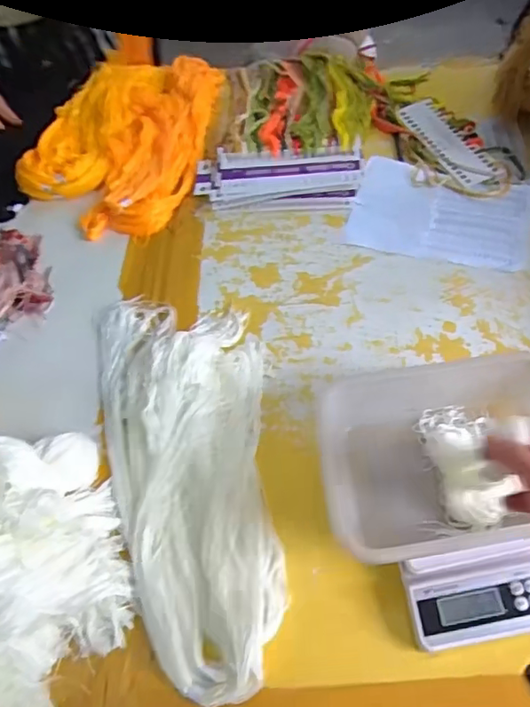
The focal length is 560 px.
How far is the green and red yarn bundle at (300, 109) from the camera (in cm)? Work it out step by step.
Edges: (219, 105), (372, 101)
Real size ≈ 30.3 cm
Apparent size = √((372 - 219)² + (105 - 101)²) = 153 px
Distance from the camera = focal length × real size / apparent size = 560 × 30.3 / 153 = 110.9 cm
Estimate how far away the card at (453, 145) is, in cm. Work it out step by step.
Edges: (406, 106), (488, 184)
Real size ≈ 20.9 cm
Apparent size = √((488 - 406)² + (184 - 106)²) = 113 px
Distance from the camera = focal length × real size / apparent size = 560 × 20.9 / 113 = 103.6 cm
